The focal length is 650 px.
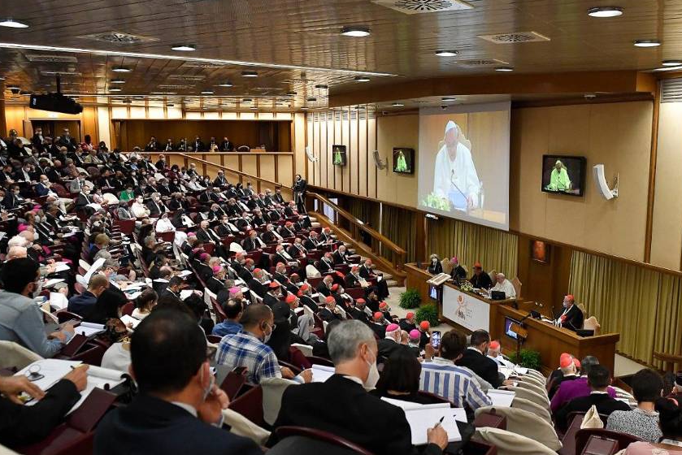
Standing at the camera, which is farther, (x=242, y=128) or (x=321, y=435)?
(x=242, y=128)

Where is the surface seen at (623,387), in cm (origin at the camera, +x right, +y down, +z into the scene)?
(459, 261, 1049)

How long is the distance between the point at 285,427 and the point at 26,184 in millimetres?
15001

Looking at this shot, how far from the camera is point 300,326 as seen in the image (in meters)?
7.74

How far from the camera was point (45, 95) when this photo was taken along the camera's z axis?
445 inches

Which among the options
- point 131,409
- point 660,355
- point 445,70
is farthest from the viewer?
point 445,70

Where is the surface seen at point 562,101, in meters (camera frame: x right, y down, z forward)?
(4.22, -2.39, 12.41)

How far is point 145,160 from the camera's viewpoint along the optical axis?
22408 mm

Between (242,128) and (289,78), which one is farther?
(242,128)

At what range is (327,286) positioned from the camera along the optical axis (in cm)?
1254

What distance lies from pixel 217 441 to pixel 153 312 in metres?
0.50

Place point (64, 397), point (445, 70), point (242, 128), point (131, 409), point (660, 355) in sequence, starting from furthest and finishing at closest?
point (242, 128)
point (445, 70)
point (660, 355)
point (64, 397)
point (131, 409)

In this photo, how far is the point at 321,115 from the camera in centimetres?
2635

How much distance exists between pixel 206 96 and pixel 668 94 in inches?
487

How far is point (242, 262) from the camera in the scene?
12502 mm

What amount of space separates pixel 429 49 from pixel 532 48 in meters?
1.23

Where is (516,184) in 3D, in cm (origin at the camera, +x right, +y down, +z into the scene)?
(375, -93, 1393)

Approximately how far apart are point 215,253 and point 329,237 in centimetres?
649

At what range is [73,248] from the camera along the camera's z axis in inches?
399

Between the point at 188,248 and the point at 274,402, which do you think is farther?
the point at 188,248

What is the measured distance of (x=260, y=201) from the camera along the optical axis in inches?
802

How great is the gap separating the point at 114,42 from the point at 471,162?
360 inches

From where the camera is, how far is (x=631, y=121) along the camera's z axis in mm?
10718
